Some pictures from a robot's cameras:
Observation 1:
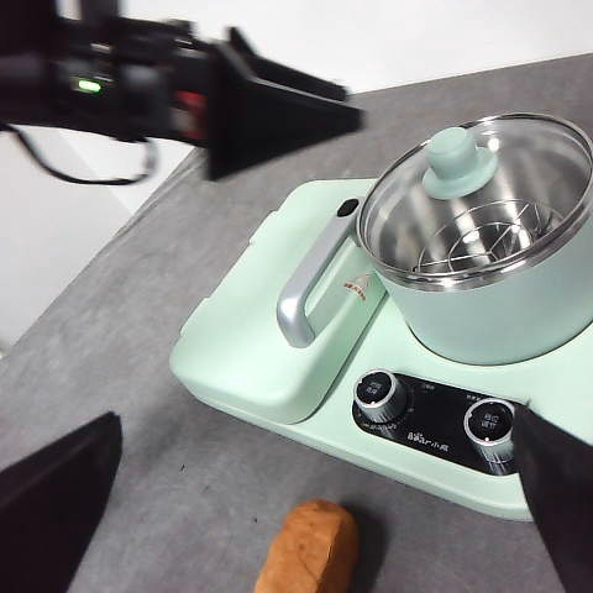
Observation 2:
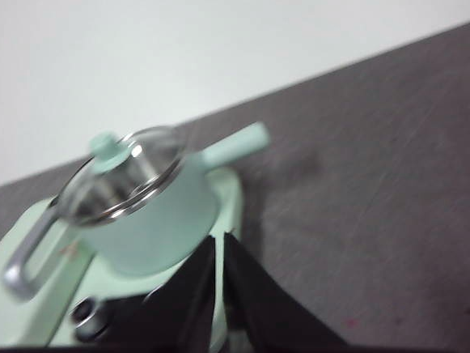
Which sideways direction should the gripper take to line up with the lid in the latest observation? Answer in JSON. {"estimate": "left"}
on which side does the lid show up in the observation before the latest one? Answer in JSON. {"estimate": "right"}
